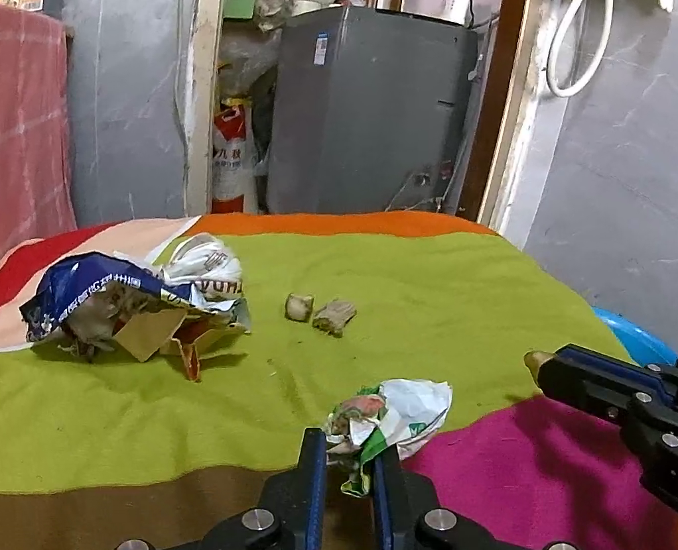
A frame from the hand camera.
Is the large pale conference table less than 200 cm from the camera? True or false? This image doesn't seem to have a large pale conference table in it.
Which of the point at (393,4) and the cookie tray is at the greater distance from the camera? I can't see the cookie tray here.
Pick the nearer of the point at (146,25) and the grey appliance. The point at (146,25) is nearer.
